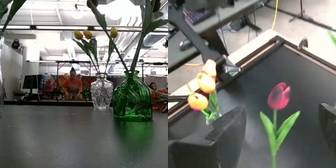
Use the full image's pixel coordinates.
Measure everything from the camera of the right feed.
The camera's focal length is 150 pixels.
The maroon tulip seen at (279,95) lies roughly 5.3in from the fingertips.
